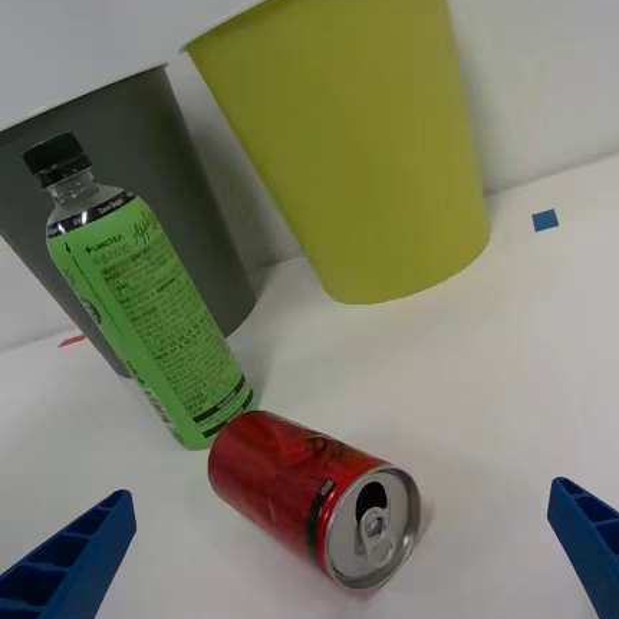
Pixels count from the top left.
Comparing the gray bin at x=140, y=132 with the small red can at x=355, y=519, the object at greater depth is the gray bin.
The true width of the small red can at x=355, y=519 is 5 cm.
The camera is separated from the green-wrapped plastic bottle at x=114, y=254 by 31 cm.
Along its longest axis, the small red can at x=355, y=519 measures 11 cm.
